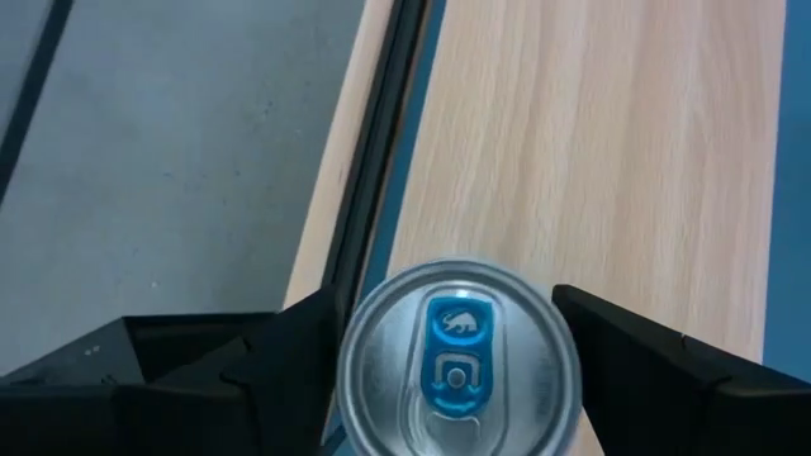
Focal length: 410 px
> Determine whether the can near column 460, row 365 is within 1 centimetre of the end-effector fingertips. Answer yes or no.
No
